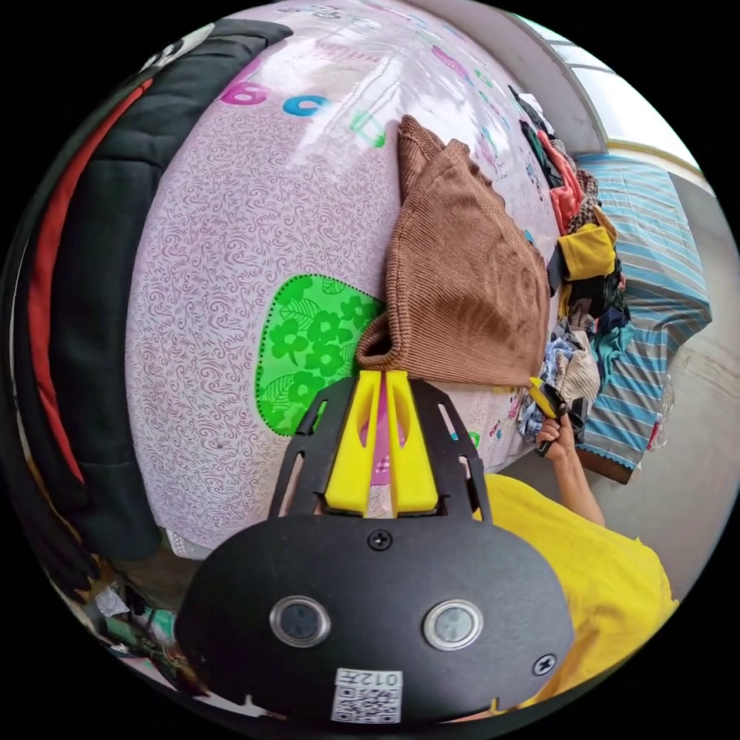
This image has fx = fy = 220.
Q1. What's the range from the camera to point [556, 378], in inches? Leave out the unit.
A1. 20.6

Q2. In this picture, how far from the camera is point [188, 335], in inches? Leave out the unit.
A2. 3.8

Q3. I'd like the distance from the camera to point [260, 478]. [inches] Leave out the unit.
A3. 5.5

